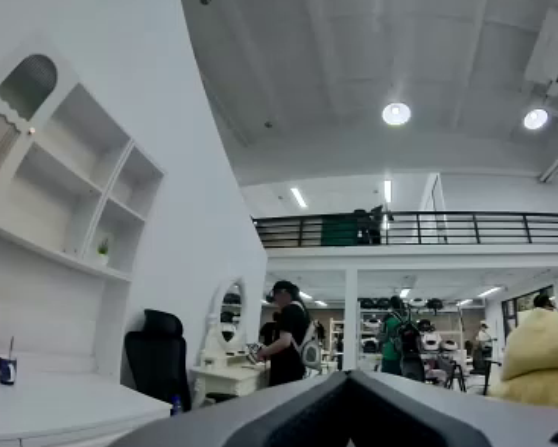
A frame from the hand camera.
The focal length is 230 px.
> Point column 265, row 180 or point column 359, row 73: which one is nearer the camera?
point column 359, row 73
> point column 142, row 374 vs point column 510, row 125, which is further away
point column 510, row 125
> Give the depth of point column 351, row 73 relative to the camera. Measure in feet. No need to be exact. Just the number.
12
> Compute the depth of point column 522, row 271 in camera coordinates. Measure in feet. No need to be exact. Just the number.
9
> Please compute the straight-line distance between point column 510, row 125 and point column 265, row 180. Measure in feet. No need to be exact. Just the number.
19
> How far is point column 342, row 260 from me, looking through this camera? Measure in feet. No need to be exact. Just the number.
14
